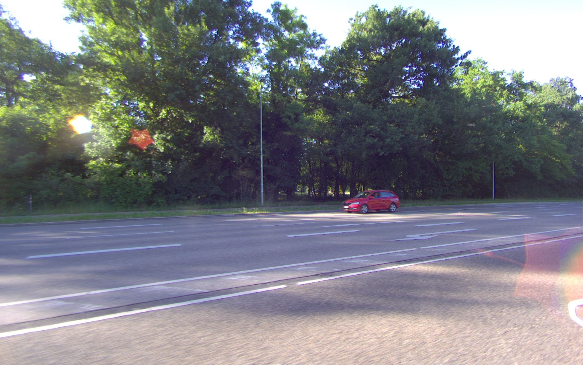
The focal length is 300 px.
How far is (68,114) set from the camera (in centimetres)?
2646

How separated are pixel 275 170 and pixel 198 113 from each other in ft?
28.6

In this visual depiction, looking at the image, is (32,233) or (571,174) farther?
(571,174)

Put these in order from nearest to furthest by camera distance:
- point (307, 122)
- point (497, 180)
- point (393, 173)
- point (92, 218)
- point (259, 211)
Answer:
point (92, 218) → point (259, 211) → point (307, 122) → point (393, 173) → point (497, 180)

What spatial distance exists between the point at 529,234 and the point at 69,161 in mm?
29425

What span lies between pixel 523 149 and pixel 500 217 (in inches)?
1318

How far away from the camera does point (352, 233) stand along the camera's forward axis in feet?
30.9

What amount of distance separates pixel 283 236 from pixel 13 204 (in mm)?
18847

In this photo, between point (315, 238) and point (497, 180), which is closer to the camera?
point (315, 238)

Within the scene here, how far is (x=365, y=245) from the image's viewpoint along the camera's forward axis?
25.3ft

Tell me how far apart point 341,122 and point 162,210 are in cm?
1468

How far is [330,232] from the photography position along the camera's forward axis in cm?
964

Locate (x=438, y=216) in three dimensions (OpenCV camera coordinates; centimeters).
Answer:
(739, 156, 1527)

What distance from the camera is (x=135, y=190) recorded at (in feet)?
68.2

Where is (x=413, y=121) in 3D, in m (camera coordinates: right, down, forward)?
(8.84, -4.47, 22.11)

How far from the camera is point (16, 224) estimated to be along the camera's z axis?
13.7 meters

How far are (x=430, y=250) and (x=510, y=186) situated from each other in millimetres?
44091

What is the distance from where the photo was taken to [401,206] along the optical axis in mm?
20606

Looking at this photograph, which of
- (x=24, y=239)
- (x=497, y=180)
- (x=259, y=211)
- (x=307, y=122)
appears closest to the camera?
(x=24, y=239)

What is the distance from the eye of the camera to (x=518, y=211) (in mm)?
18926

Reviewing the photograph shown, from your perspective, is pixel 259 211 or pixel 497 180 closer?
pixel 259 211

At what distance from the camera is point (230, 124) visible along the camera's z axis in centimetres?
2319

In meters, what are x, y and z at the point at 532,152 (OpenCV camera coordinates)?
(31.80, -4.08, 39.81)
